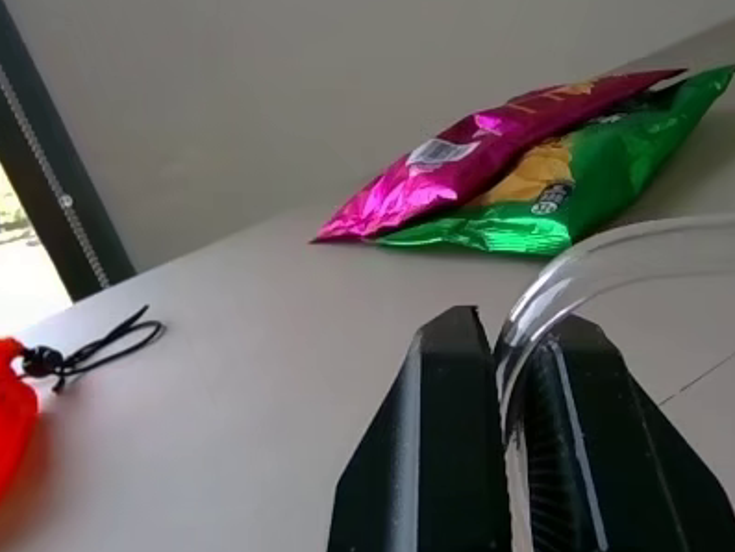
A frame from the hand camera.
Question: Depth to pixel (471, 321), please. Measure in m. Tell me briefly.
Answer: Pixel (471, 321) sits about 0.086 m away.

Question: Straight-line distance, pixel (534, 104) to pixel (69, 358), in m? Tell me briefly.
Answer: My estimate is 0.284 m.

Question: What depth would a depth sensor at the camera report for pixel (424, 180), in m? Tell me briefly.
Answer: 0.382 m, roughly.

